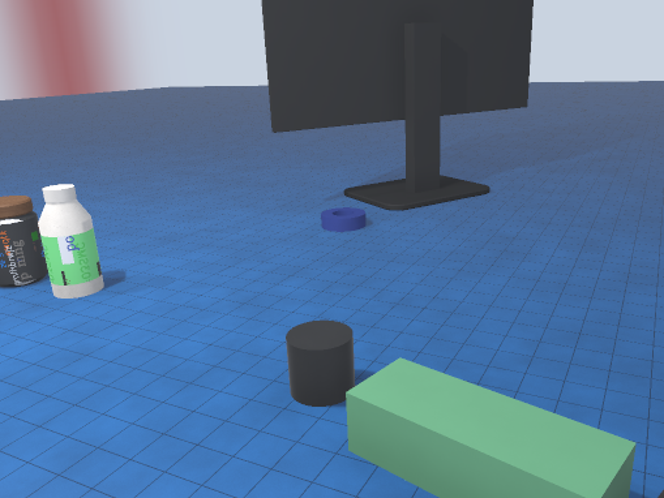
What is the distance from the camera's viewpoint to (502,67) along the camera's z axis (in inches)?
41.84

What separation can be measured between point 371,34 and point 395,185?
0.269 metres

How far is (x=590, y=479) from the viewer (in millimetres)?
268

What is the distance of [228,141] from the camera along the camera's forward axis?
1837 mm

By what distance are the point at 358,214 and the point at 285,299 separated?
10.71 inches

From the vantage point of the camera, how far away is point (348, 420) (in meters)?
0.357

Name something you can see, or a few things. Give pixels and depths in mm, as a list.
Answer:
- jar (11, 240): 660 mm
- bottle (69, 244): 623 mm
- cylinder (320, 363): 403 mm

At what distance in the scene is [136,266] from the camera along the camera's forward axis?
0.729 m

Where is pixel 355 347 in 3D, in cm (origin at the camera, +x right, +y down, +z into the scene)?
(2.0, 8.3, 49.6)

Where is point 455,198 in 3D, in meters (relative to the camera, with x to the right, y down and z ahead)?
(0.207, -0.084, 0.976)

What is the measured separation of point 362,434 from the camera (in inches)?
13.87

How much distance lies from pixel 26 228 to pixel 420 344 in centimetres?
45.9

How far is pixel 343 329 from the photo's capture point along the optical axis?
1.407ft

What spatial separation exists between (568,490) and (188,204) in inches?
34.51

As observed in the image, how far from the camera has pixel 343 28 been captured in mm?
889
